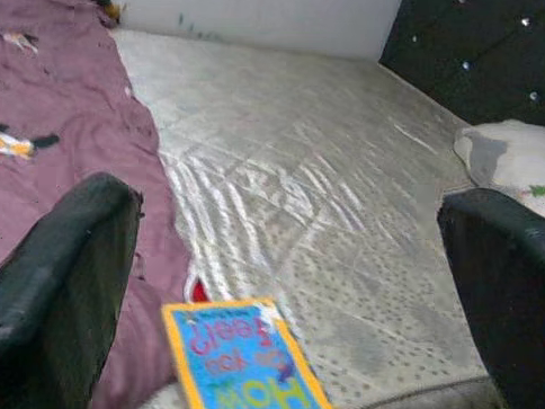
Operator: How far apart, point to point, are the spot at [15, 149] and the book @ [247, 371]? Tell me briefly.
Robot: Roughly 0.523 m in a straight line.
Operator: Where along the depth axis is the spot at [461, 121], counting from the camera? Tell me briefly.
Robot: Somewhere near 1.523 m.
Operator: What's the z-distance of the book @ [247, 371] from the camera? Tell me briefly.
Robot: Close to 0.530 m.
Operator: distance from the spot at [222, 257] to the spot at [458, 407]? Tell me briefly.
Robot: About 0.376 m.
